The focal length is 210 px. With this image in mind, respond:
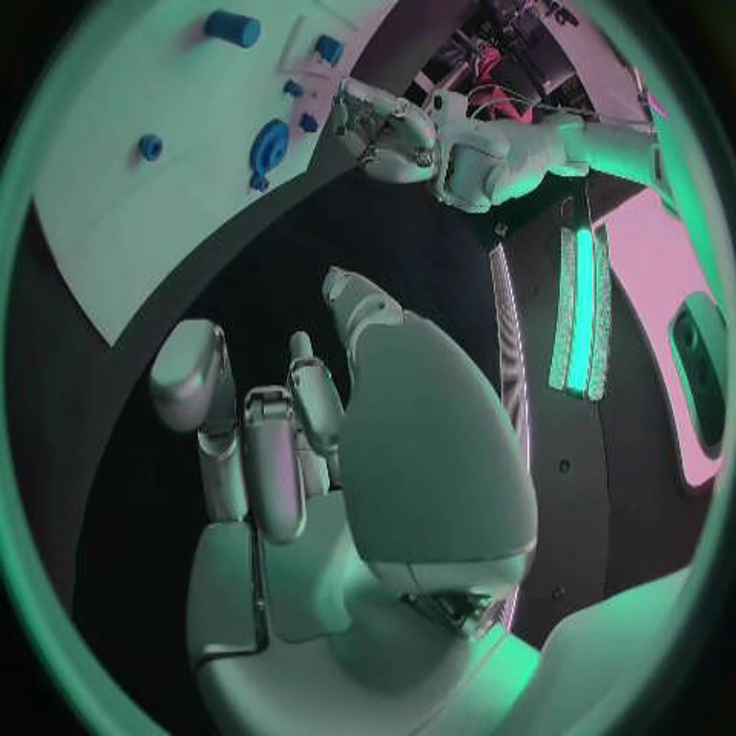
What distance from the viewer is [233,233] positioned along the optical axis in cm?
27.4

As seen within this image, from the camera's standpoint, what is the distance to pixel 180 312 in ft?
0.774

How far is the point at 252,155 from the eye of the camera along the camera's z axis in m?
0.178

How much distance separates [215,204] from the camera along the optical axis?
0.180 m

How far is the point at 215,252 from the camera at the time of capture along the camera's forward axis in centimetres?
25.4

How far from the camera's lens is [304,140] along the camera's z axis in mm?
251

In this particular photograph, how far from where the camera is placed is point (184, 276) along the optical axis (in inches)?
8.25

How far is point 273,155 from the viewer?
0.627 feet

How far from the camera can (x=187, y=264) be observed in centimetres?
20.4
